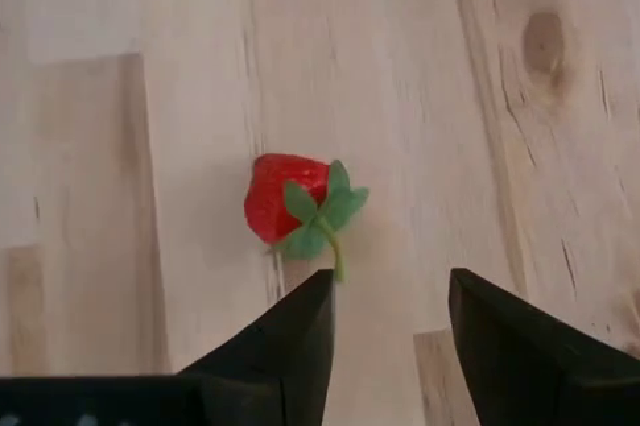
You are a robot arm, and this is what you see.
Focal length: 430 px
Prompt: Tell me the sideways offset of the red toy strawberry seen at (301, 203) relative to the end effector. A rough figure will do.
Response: My estimate is 1 in left.

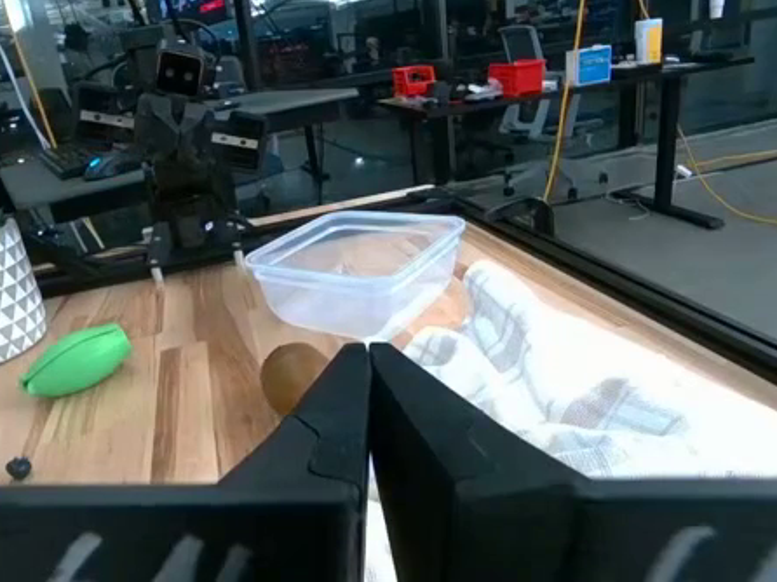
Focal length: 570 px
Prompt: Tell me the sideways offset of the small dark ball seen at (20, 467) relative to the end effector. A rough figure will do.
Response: My estimate is 8 in left.

